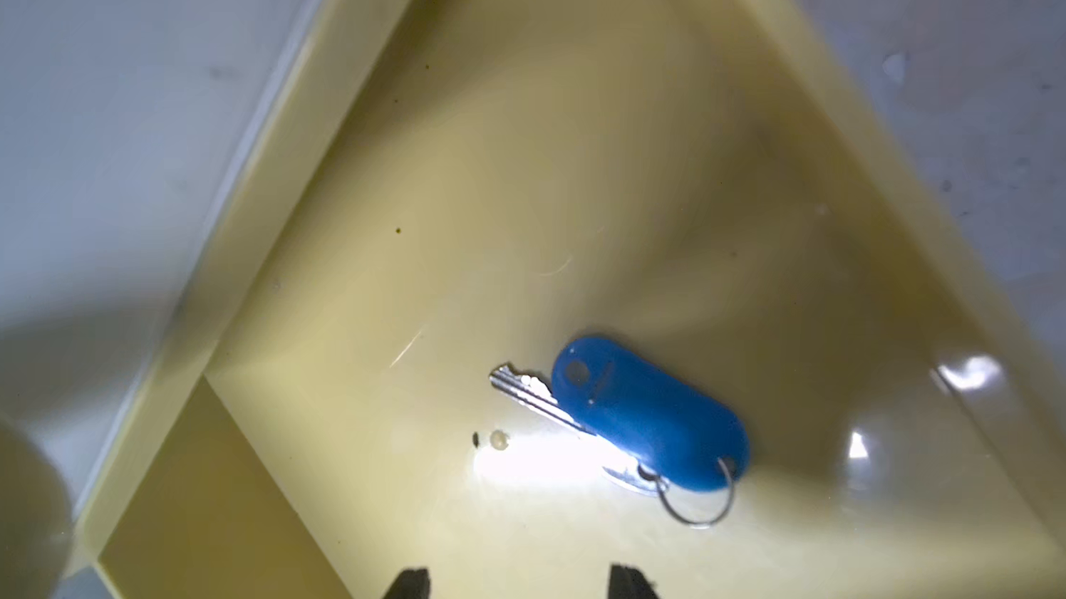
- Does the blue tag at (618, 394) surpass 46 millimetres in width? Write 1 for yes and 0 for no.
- 0
